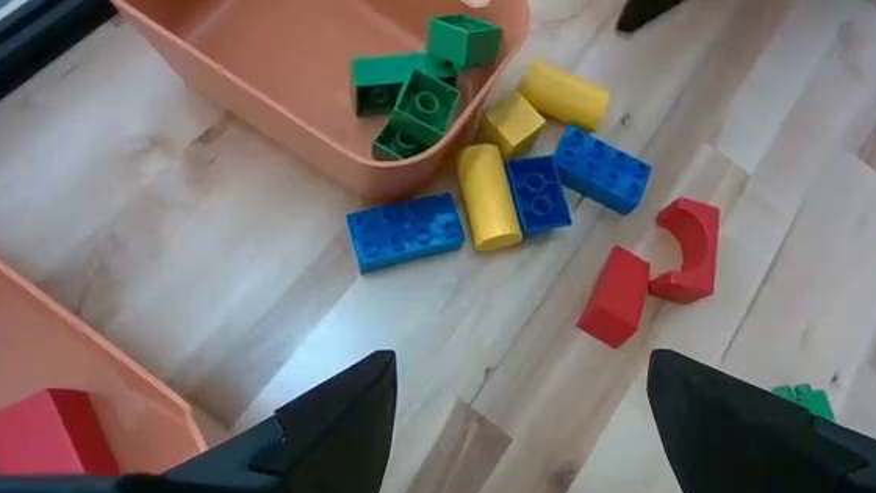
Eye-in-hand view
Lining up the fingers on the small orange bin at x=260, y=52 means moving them 151 mm left and 87 mm up.
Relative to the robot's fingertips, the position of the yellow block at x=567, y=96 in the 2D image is higher.
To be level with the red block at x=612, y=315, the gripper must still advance 183 mm.
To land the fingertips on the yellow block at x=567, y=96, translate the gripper 50 mm right, 59 mm up and 262 mm forward.
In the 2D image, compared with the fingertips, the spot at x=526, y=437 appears lower.
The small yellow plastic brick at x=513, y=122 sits 240 mm from the gripper's fingertips.
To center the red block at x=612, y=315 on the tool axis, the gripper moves 71 mm right and 64 mm down.
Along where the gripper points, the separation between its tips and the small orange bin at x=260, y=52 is 263 mm.
